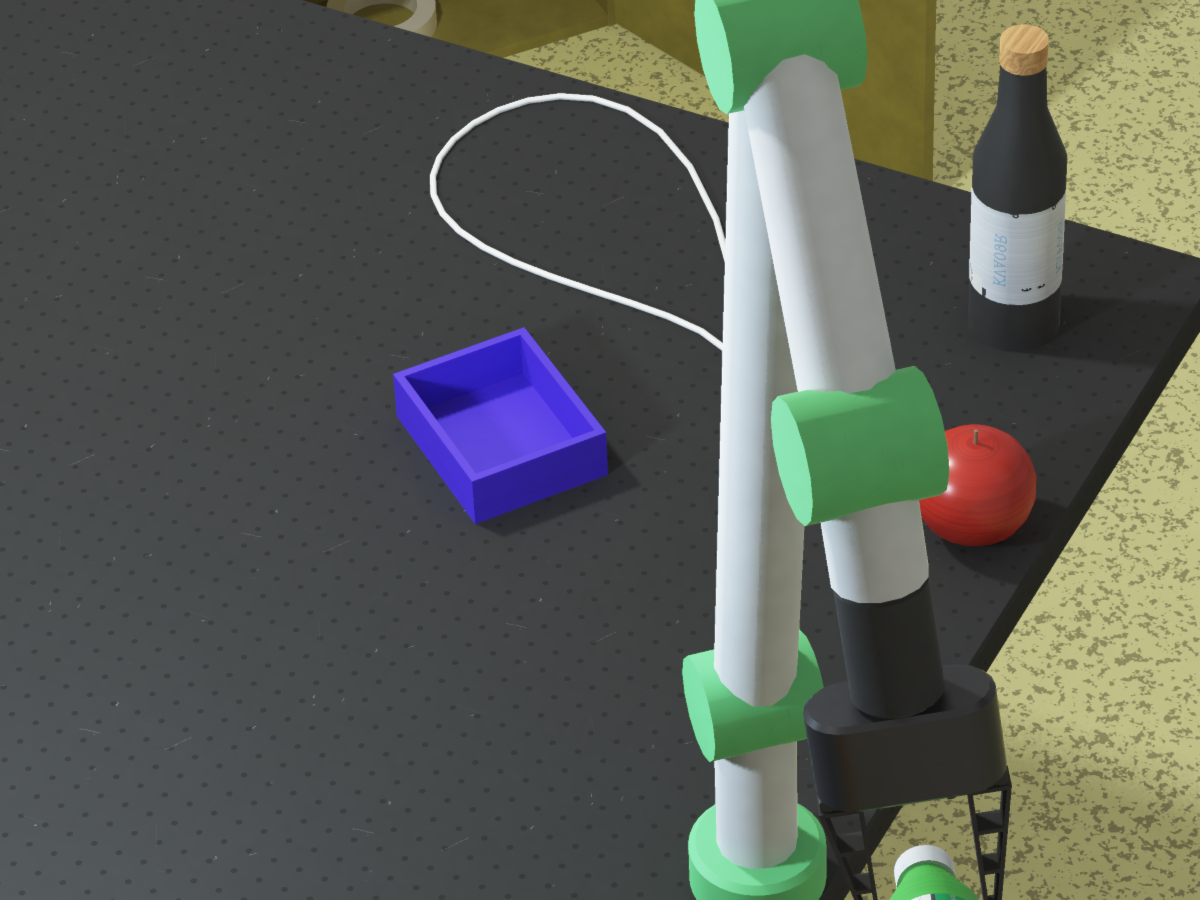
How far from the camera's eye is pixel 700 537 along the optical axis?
105.64 inches

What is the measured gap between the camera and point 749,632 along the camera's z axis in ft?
7.52

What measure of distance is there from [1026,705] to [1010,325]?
101.5 centimetres

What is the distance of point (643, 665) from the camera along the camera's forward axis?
2.60 metres

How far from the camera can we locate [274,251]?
9.538ft

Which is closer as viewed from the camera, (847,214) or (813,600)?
(847,214)

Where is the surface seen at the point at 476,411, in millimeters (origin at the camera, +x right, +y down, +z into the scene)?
(-80, -25, 2774)

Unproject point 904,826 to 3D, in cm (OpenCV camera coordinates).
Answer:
(25.9, 32.0, 365.0)

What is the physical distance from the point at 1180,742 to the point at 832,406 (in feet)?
6.08

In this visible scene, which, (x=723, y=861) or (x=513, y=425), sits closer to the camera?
(x=723, y=861)

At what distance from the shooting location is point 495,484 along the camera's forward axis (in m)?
2.69

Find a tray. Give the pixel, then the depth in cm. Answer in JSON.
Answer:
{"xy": [500, 425], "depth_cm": 276.3}

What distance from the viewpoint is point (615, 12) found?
14.754 ft

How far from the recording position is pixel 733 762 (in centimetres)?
237.5

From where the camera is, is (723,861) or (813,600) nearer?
(723,861)

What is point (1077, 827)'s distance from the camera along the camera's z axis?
3.64 metres

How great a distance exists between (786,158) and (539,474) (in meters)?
0.77

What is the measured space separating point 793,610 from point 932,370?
53.2 cm
